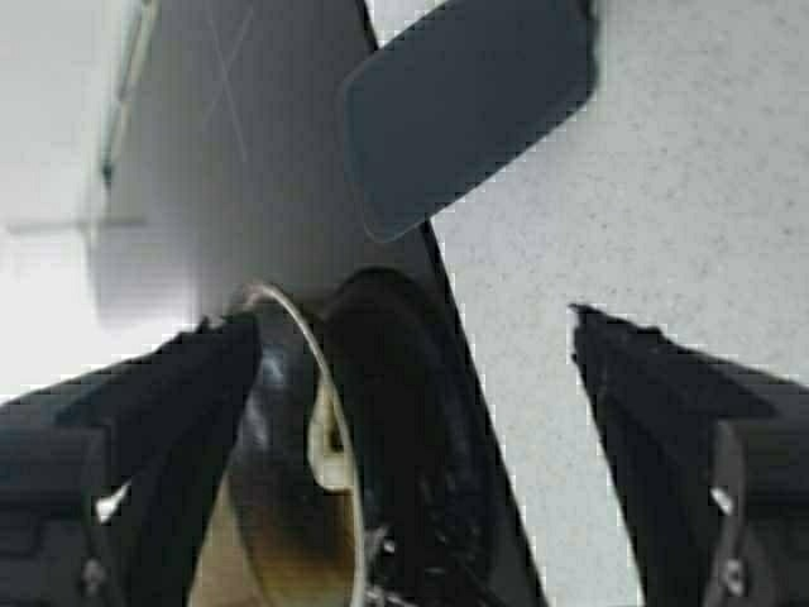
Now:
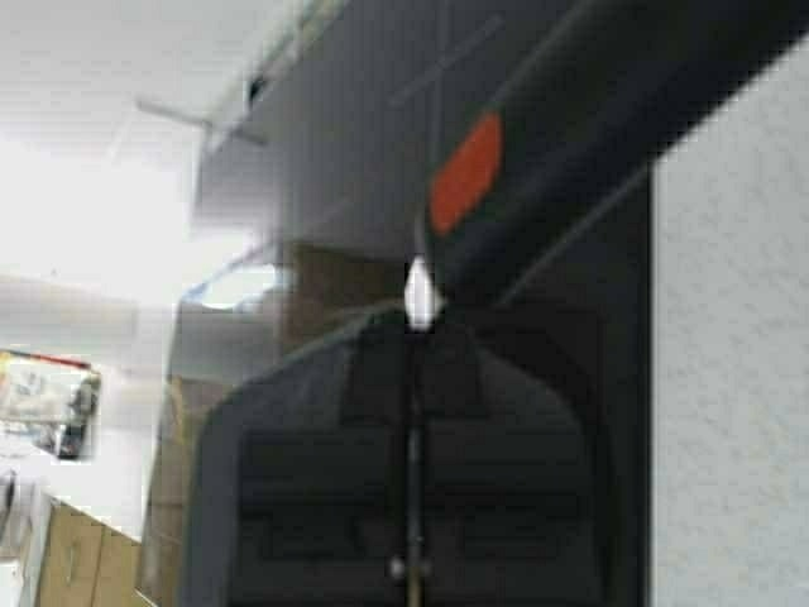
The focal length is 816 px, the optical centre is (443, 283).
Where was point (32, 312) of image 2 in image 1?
out of view
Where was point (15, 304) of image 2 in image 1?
out of view
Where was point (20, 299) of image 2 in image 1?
out of view
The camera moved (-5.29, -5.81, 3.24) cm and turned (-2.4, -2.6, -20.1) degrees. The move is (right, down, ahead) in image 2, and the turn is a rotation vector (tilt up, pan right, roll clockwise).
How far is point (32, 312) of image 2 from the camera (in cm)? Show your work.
Same point in image 1: out of view, so can't triangulate
Depth: about 107.5 cm
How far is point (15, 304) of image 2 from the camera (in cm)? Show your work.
Same point in image 1: out of view, so can't triangulate
Depth: about 106.3 cm
